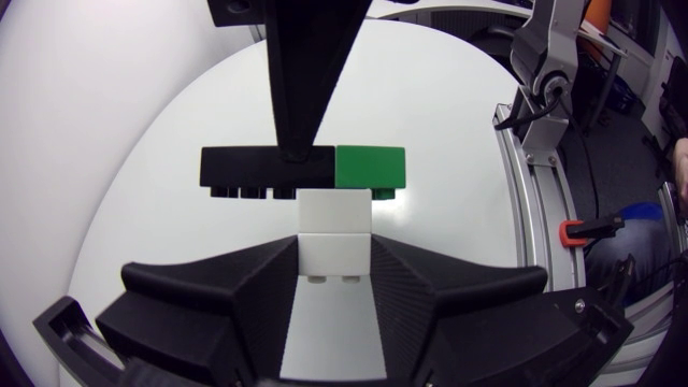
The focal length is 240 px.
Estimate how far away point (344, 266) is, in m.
0.10
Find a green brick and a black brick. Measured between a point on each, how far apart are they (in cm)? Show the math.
Green brick: at (371, 166), depth ≈ 10.8 cm
Black brick: at (267, 170), depth ≈ 10.7 cm
Gap across the image ≈ 4.7 cm
Depth gap = 10.8 − 10.7 = 0.1 cm
Total distance = √(gap across the image² + depth gap²) = √(4.7² + 0.1²) = 4.7 cm
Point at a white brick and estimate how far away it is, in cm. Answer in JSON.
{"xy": [334, 219], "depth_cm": 10.4}
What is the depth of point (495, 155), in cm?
28.6
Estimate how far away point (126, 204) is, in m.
0.40
